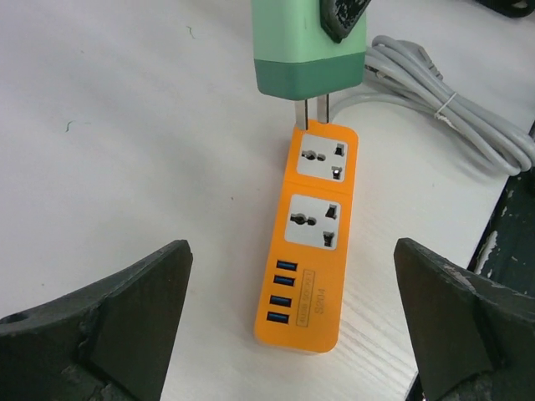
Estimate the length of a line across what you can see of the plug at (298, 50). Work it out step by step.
Actual size ≈ 4.2 cm
Opposite edges: (253, 50), (365, 50)
Size in the image = 365 - 253 = 112 px
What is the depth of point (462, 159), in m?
0.31
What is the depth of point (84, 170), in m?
0.26
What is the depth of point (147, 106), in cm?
28.7
